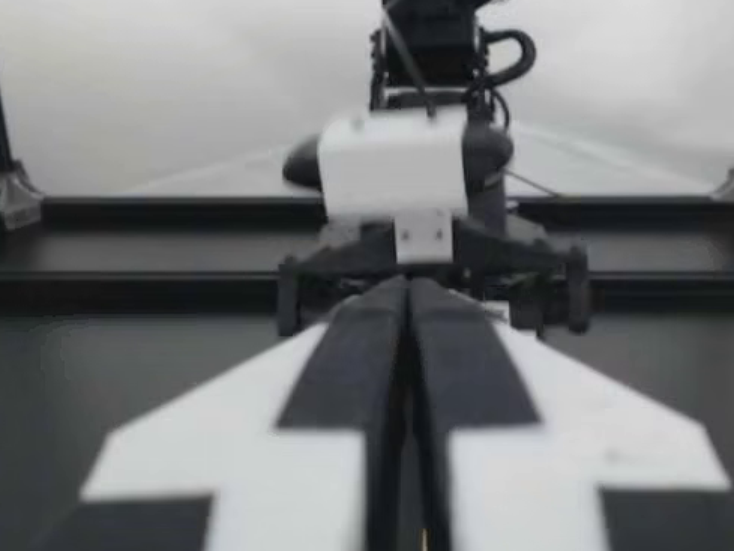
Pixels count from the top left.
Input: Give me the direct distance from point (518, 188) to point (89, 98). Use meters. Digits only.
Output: 0.44
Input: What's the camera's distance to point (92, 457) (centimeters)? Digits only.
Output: 61
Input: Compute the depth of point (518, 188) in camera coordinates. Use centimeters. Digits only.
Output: 99
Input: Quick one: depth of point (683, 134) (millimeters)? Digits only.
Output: 929
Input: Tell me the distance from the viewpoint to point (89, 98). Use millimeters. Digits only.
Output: 954
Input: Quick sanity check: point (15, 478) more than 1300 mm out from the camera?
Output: Nope
